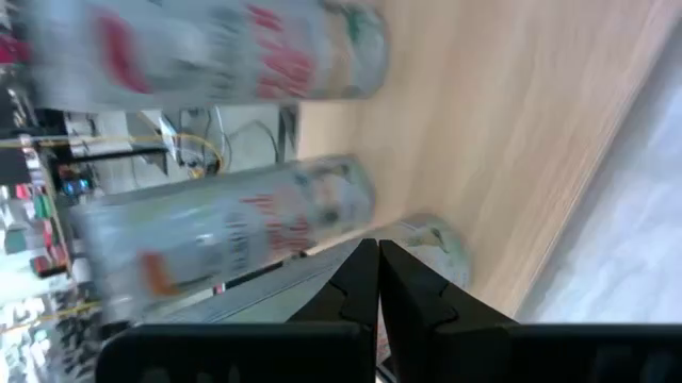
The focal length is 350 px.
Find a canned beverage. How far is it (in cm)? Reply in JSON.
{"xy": [294, 49], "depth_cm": 15.6}
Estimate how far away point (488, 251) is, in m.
0.17
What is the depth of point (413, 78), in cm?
17.7
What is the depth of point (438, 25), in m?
0.16
